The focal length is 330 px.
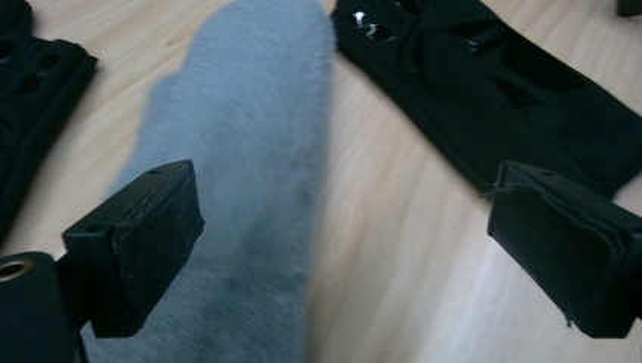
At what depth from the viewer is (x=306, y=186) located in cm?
15.5

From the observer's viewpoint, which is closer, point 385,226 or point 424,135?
point 385,226

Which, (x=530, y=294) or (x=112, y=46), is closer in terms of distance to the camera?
(x=530, y=294)

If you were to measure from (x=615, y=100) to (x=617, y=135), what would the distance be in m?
0.024

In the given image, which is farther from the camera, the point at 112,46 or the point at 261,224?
the point at 112,46

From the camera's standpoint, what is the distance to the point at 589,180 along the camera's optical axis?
0.495ft

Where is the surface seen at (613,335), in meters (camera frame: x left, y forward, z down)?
(-0.056, 0.062, 0.029)

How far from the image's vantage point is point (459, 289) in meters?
0.143

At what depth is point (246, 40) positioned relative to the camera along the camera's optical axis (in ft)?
0.622

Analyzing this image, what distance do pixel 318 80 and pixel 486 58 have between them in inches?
3.91

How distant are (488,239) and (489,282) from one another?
0.064ft

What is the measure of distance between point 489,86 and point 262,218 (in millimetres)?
136

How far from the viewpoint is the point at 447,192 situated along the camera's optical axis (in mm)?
163

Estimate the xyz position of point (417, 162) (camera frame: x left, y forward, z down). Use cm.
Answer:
(-4.9, 17.0, -1.0)

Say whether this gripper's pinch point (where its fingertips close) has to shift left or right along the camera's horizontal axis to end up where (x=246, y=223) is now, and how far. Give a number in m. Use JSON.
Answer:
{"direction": "left", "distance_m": 0.043}

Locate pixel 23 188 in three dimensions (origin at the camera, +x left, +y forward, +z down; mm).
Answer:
(139, 152, 3)

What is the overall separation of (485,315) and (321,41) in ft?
0.535

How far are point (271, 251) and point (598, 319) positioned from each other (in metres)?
0.109

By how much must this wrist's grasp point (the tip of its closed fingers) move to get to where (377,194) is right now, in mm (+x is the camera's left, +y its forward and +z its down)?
(-18, 51, 4)

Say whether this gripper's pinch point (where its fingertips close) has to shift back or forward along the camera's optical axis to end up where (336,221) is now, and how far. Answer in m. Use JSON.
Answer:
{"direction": "forward", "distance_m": 0.044}

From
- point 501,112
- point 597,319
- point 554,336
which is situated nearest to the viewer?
point 597,319

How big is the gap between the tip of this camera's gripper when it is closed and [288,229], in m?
0.047

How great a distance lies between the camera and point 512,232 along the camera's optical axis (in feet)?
0.279

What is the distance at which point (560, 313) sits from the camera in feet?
0.458

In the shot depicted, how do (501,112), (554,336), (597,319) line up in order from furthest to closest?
(501,112) > (554,336) > (597,319)

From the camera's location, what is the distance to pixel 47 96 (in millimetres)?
168

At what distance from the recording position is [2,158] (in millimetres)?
151
